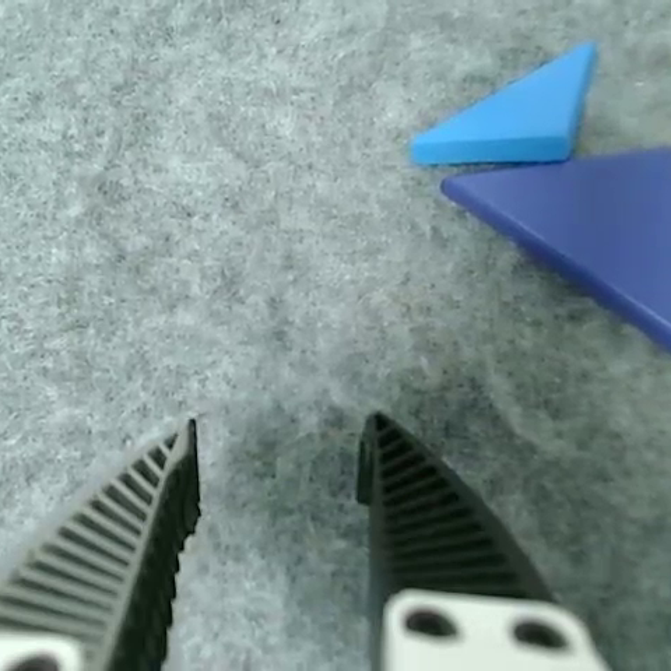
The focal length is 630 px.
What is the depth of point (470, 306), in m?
0.14
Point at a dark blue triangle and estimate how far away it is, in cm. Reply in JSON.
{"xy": [605, 220], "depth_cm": 13.2}
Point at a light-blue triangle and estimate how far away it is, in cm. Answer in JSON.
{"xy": [529, 122], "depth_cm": 13.8}
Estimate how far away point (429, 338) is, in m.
0.15
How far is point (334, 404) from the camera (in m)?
0.15
